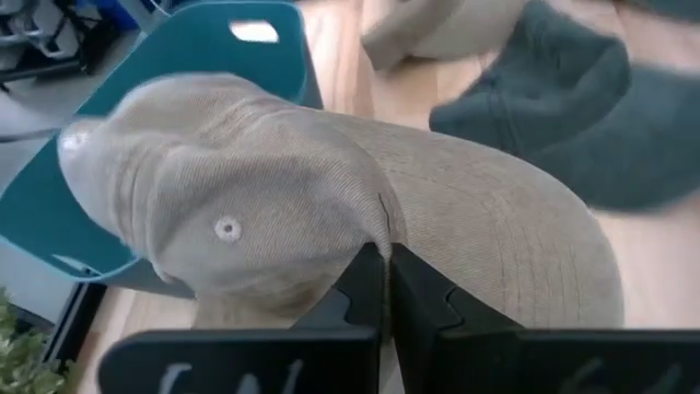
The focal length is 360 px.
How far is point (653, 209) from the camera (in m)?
0.26
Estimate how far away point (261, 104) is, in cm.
13.5
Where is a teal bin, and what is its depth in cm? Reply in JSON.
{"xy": [47, 226], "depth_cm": 29.2}
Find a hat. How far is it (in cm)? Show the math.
Location: (431, 29)
Opposite edges: (362, 39), (518, 17)
Size in the image = sqrt((518 - 362)^2 + (39 - 17)^2) = 158 px
True size: about 15.9 cm
Depth = focal length * true size / size in the image = 360 * 15.9 / 158 = 36.2 cm
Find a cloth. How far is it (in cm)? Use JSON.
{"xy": [588, 114], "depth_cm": 26.1}
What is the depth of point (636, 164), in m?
0.25
